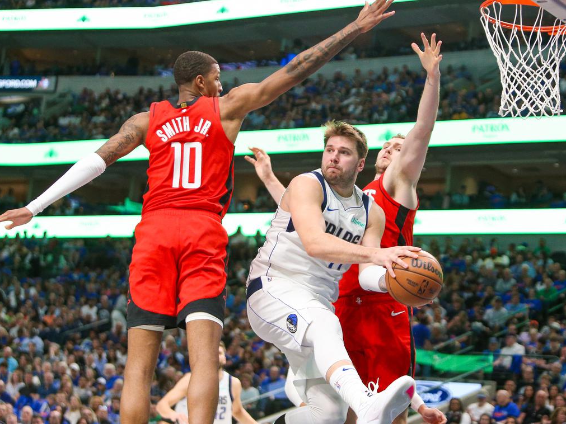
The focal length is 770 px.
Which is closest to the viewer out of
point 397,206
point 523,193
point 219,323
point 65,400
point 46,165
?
point 219,323

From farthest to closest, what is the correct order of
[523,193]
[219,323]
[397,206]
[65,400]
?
[523,193]
[65,400]
[397,206]
[219,323]

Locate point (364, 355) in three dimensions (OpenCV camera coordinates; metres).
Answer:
(0.52, 0.92, 4.93)

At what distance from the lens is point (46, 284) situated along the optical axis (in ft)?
65.6

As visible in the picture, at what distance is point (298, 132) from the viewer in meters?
22.7

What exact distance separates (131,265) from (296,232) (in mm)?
931

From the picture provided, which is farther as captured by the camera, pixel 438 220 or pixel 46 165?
pixel 46 165

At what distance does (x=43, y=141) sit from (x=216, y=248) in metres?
23.6

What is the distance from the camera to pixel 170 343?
14495 mm

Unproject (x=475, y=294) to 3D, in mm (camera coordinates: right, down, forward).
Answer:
(3721, 1596, 14849)

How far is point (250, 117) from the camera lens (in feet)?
79.9

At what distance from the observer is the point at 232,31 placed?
96.1 ft

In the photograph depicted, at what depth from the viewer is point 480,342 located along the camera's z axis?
1308 centimetres

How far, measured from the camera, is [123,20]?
28640mm

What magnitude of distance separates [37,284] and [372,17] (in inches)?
688

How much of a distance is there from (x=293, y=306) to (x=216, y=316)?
51 cm

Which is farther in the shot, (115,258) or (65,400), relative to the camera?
(115,258)

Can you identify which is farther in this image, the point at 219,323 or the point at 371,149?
the point at 371,149

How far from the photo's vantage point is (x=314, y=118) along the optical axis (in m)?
23.2

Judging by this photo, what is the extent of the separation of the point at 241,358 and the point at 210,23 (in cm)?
1727

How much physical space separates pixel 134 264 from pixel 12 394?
35.5ft

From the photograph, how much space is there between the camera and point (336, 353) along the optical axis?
13.2 ft

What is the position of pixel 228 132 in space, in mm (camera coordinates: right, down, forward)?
(-304, -444, 4341)
